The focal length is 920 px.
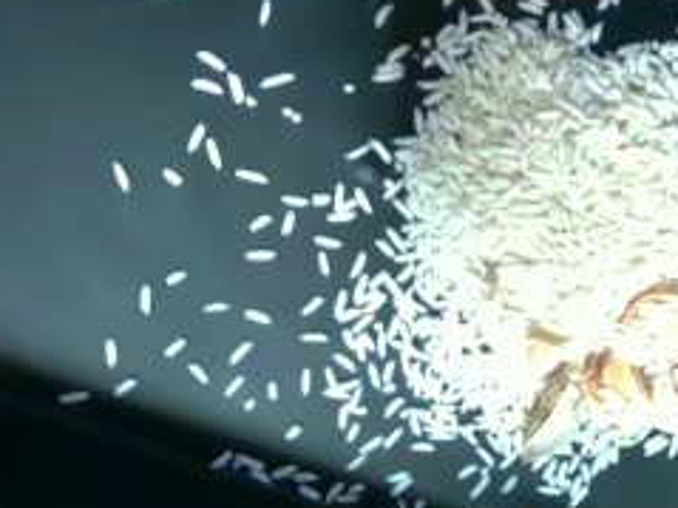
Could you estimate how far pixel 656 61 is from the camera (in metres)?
0.218

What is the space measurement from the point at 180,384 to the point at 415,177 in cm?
7.5

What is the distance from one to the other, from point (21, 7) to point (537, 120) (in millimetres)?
117

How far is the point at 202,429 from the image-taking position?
0.772 ft

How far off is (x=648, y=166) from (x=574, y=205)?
0.82 inches

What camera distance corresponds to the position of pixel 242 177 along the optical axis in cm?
22.8

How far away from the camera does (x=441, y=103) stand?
222 mm

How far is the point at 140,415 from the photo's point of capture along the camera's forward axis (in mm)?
236

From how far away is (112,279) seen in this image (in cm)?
23.3

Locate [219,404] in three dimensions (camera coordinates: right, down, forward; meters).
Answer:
(-0.028, 0.037, 0.234)

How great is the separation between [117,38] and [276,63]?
0.035m

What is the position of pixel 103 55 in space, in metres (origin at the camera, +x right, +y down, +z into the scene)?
(-0.050, -0.044, 0.228)

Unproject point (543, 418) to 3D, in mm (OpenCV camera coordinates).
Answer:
(52, 42, 228)

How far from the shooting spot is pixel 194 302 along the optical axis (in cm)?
23.2

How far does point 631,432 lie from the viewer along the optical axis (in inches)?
8.95

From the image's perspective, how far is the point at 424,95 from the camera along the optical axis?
0.223 metres

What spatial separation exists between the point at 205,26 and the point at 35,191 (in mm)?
54
